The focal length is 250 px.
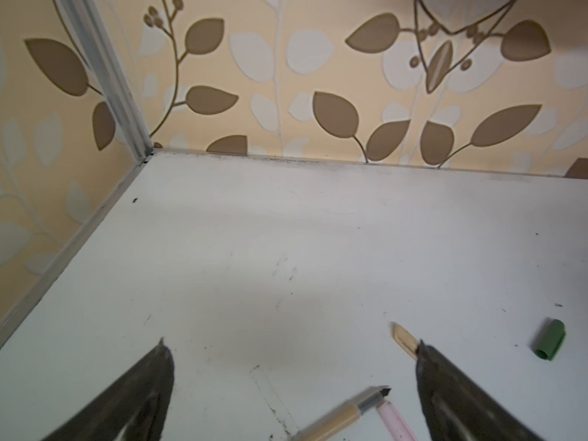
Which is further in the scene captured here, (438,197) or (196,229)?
(438,197)

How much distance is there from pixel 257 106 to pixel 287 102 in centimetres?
6.3

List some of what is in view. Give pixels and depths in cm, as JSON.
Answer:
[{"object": "stubby tan cap", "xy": [404, 337], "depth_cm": 28.4}, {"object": "tan pen", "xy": [343, 416], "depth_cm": 23.6}]

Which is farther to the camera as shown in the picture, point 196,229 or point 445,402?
point 196,229

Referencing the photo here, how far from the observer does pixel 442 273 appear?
35.1 centimetres

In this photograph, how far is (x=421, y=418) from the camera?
0.242 metres

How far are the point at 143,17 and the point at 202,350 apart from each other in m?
0.501

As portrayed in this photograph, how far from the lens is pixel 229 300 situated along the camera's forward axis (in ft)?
1.044

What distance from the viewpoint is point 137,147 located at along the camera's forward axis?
0.551 metres

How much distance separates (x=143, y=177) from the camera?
1.576 feet

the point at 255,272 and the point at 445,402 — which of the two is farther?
the point at 255,272

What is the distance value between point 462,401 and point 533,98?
0.605 metres

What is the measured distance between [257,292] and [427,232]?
0.288 meters

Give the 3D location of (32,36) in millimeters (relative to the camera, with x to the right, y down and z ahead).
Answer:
(-372, -244, 351)

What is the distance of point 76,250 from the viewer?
1.215 feet

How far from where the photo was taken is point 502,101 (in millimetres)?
456

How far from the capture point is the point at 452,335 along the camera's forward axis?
11.64 inches

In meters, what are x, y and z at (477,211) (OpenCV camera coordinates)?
(0.331, -0.016, 0.441)
